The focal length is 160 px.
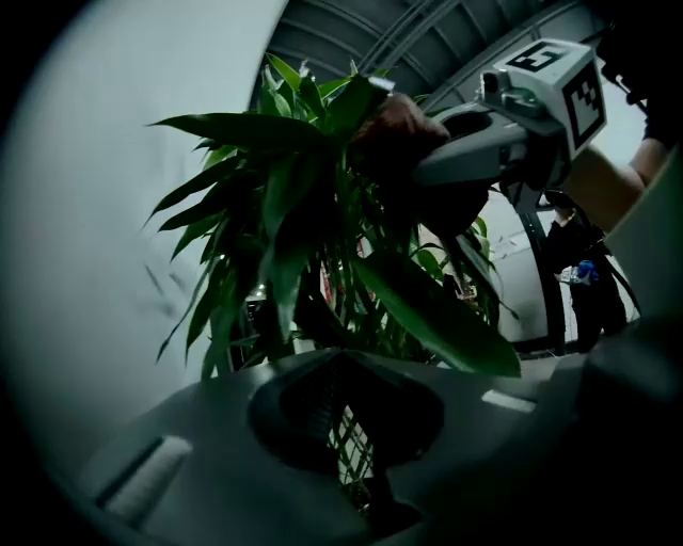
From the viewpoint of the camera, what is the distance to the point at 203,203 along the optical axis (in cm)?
16.7

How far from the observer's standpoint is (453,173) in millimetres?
97

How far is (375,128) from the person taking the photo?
3.25 inches

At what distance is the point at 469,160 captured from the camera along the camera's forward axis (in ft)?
0.272

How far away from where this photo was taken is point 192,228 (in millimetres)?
191

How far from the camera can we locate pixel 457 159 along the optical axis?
86 millimetres

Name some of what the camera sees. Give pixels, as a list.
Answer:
- long leaf (438, 319)

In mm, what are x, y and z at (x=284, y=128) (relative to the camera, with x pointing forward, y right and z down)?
(133, -60, -150)

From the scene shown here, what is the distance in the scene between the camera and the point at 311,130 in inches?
5.94

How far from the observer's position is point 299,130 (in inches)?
5.67
